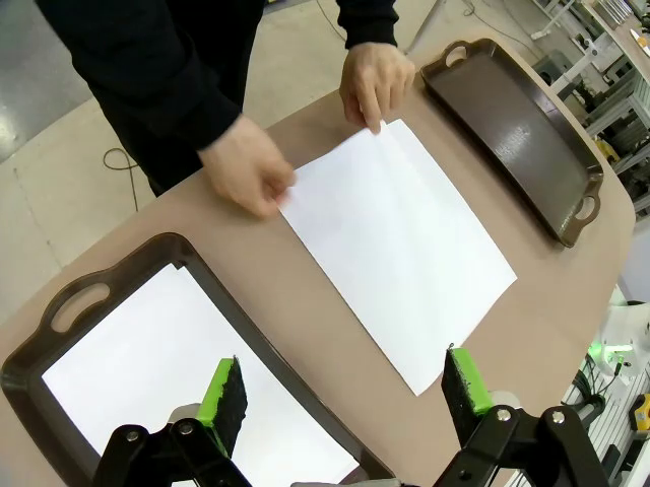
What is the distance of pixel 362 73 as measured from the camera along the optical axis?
15.32 inches

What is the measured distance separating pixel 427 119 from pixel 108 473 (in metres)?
0.580

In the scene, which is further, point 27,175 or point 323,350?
point 27,175

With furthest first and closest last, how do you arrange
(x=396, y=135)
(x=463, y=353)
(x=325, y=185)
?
(x=396, y=135), (x=325, y=185), (x=463, y=353)

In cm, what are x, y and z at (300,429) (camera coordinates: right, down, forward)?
(-2.5, 19.7, 36.2)

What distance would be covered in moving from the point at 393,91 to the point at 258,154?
18.4 cm

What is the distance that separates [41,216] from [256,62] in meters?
1.193

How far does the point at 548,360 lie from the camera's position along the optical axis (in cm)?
47.3

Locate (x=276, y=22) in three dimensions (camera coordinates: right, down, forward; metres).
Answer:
(-0.252, -1.203, 1.705)

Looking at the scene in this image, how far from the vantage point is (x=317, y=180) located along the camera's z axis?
0.460m

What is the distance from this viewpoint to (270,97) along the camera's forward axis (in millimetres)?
1552

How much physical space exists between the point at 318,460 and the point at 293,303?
0.180 m

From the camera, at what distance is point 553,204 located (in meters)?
0.560

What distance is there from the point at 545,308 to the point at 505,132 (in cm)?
31.3

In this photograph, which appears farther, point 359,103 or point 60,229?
point 60,229

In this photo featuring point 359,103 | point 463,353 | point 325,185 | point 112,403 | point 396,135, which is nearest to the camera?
point 463,353

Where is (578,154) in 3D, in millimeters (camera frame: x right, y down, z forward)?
(533, -194, 622)

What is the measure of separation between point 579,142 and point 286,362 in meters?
0.710

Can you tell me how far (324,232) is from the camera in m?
0.441

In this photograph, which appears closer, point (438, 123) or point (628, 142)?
point (438, 123)

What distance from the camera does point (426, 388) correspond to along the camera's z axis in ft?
1.361

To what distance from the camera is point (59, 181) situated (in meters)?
1.209

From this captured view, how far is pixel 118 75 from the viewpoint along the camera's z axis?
266 mm
